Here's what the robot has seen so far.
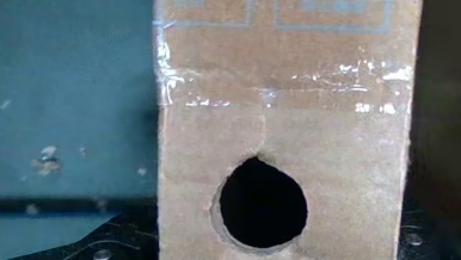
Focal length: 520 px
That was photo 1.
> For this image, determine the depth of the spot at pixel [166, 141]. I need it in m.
About 0.102 m.
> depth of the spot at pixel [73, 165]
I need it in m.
About 0.269 m.
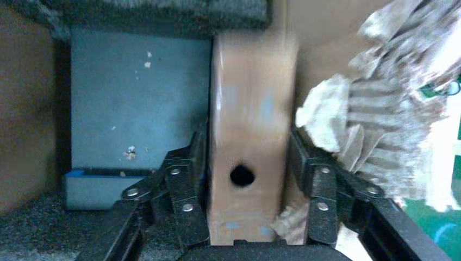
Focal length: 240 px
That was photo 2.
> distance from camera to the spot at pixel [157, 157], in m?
About 0.250 m.
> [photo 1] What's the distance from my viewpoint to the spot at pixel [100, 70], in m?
About 0.265 m.
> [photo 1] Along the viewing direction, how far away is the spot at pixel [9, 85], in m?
About 0.264 m.
